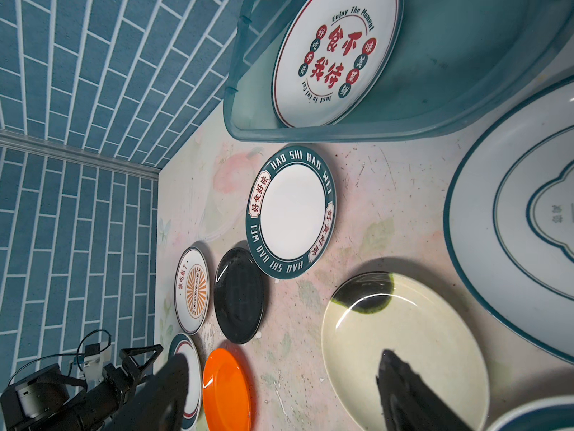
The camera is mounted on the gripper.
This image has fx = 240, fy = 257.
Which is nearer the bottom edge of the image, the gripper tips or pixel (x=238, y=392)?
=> Pixel (x=238, y=392)
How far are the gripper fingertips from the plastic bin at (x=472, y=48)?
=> 11.8 inches
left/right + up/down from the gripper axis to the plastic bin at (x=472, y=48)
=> 7.2 inches to the right; 4.8 inches up
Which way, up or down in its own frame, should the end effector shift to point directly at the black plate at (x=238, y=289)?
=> Down
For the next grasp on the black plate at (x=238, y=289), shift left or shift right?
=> Left
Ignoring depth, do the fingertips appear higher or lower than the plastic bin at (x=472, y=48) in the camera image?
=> Lower
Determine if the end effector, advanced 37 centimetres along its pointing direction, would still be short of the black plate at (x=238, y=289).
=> No
